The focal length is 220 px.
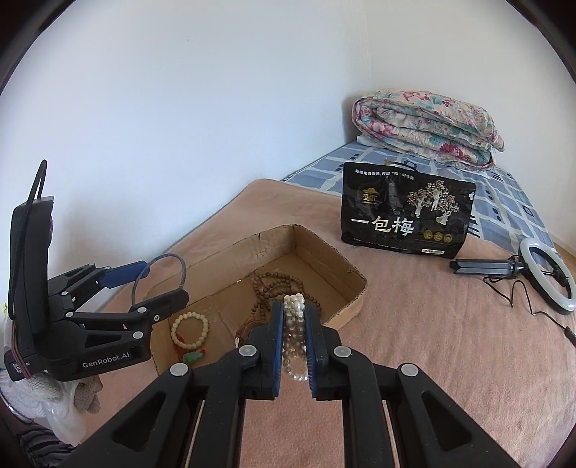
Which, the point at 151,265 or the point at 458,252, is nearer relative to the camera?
the point at 458,252

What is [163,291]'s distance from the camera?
0.903 feet

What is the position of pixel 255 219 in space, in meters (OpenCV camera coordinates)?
(-0.075, -0.068, 0.485)

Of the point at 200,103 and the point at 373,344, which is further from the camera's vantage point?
the point at 200,103

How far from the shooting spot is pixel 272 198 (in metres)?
0.543

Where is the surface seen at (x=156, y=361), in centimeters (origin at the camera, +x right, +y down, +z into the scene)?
(-14.4, 12.0, 18.5)

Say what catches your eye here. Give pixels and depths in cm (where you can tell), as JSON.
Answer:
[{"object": "pearl bracelet", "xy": [294, 334]}, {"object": "bangle", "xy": [180, 268]}, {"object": "black printed bag", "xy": [403, 216], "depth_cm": 33.7}, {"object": "folded floral quilt", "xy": [428, 126], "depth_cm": 72.3}, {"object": "pink blanket", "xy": [450, 360], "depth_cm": 20.6}]

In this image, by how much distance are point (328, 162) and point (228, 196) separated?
0.433 metres

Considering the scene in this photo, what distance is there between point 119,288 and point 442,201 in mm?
630

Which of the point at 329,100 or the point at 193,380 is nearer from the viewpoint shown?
the point at 193,380

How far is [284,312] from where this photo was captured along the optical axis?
0.112m

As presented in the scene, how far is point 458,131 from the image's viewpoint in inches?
25.30

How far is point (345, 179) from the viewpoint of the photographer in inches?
13.38

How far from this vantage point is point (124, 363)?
92 millimetres

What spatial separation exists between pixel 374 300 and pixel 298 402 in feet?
0.583

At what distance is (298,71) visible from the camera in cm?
56.5

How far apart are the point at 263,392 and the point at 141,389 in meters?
0.285

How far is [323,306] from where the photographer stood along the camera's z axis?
0.298 meters
